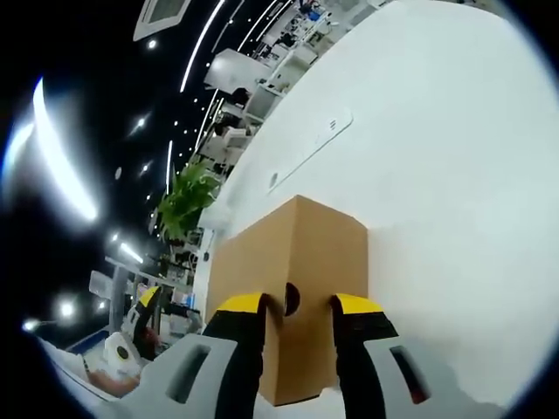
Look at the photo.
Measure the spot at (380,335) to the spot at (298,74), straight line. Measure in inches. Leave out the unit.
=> 133.8
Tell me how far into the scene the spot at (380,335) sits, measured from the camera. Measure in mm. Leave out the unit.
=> 62
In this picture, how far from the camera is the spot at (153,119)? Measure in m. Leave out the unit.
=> 3.031
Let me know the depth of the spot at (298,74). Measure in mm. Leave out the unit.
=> 2475
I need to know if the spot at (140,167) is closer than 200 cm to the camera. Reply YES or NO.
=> NO
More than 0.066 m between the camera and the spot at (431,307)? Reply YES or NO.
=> YES
